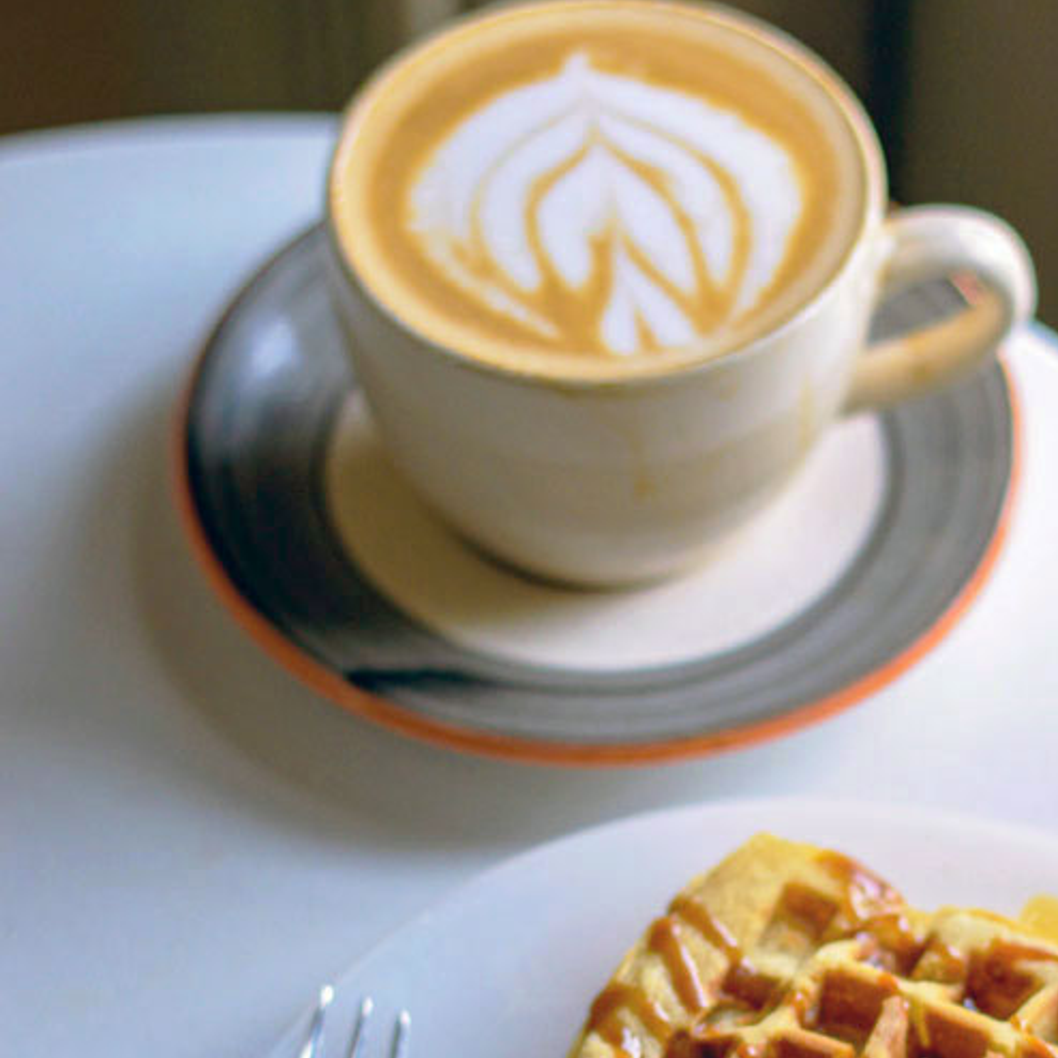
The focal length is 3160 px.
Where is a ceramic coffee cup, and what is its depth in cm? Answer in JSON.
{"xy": [630, 275], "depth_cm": 57.2}
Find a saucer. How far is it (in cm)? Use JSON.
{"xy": [551, 641], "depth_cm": 59.9}
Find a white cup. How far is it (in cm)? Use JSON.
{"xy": [662, 414], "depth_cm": 55.6}
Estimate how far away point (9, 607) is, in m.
0.62
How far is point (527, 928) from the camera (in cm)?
54.1
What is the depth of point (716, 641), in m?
0.60
